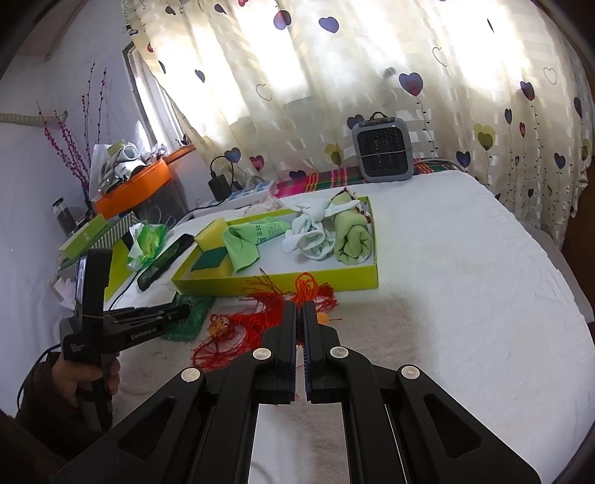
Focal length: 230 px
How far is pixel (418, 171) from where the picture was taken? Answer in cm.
Maybe 44.6 centimeters.
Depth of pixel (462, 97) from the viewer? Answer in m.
Roughly 0.342 meters from the viewpoint.
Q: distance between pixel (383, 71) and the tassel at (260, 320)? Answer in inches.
Estimated: 23.0 inches.
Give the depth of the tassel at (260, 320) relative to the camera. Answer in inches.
Maybe 8.9 inches.
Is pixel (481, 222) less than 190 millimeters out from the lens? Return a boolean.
false
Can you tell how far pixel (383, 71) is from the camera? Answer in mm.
The camera is 397 millimeters from pixel (383, 71).
